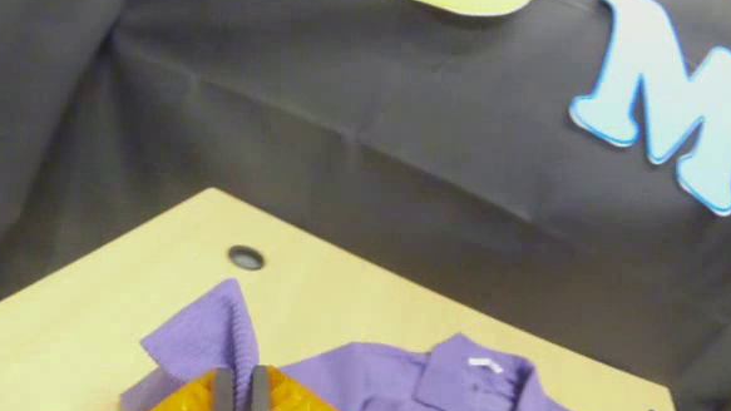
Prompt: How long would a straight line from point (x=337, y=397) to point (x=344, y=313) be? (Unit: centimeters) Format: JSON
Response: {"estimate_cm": 16.5}

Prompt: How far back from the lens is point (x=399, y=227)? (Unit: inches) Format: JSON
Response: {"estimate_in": 27.9}

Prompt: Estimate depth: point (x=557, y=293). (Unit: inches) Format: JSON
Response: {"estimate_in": 26.9}

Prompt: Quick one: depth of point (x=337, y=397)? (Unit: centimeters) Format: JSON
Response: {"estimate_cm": 36.6}

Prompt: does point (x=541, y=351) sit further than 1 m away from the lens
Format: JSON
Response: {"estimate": false}

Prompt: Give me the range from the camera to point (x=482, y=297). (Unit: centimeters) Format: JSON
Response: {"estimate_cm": 71.9}

